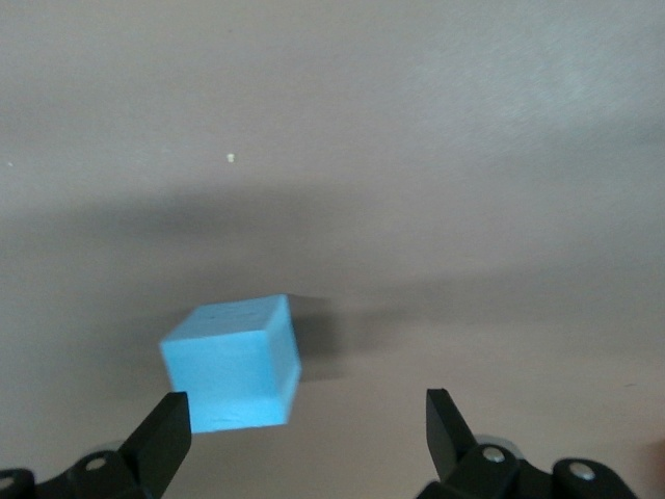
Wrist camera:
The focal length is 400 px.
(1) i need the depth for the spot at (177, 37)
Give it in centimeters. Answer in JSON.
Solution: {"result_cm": 23.6}
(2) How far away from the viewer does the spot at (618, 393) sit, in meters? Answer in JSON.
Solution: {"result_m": 0.271}
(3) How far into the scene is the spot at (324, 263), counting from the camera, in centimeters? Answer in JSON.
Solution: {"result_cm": 26.4}
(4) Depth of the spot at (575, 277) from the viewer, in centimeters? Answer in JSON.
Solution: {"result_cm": 25.4}
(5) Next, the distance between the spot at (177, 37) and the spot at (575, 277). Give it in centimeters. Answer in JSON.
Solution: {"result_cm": 28.5}
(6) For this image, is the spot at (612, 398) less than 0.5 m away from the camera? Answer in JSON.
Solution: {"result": true}
